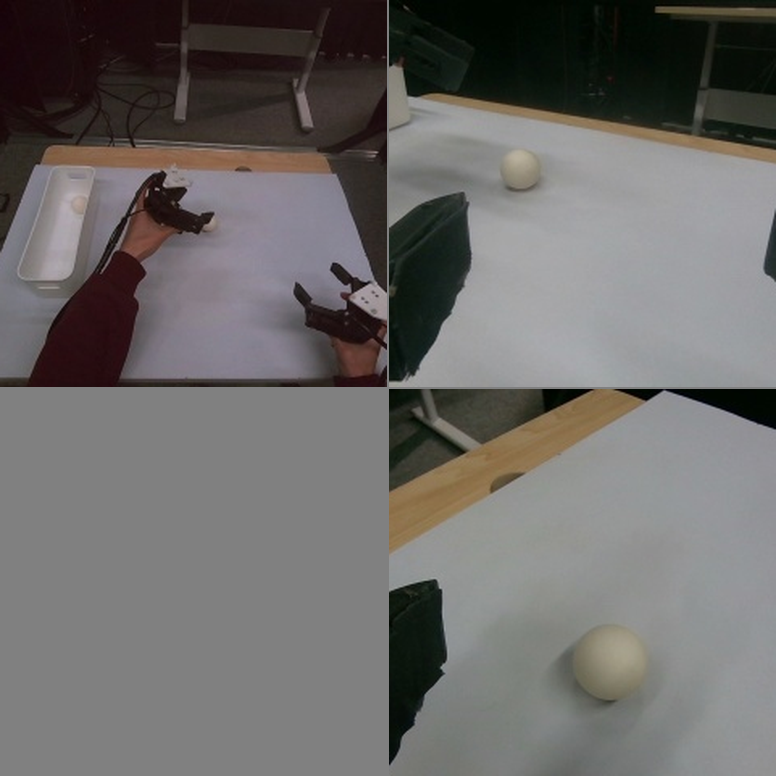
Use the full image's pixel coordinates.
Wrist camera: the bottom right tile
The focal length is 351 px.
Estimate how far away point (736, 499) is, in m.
0.310
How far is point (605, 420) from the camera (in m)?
0.431
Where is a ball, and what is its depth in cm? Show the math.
Location: (608, 660)
Endpoints: (584, 635), (637, 689)
Size in pixels = √((637 − 584)² + (689 − 635)²) = 76 px
True size ≈ 3.8 cm
Distance from the camera = focal length × true size / size in pixels = 351 × 3.8 / 76 = 17.6 cm
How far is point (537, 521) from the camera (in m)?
0.283
